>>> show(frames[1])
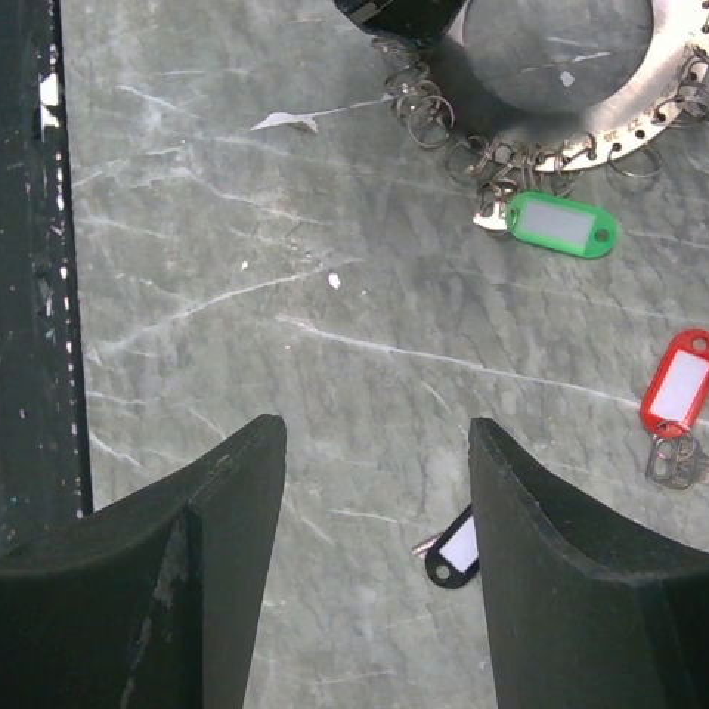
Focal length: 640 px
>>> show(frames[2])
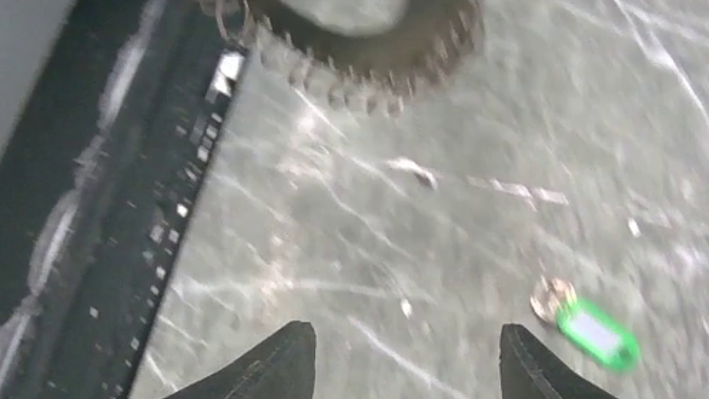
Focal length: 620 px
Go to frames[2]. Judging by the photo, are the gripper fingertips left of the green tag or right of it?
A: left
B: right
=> A: left
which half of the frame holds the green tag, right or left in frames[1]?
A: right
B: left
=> A: right
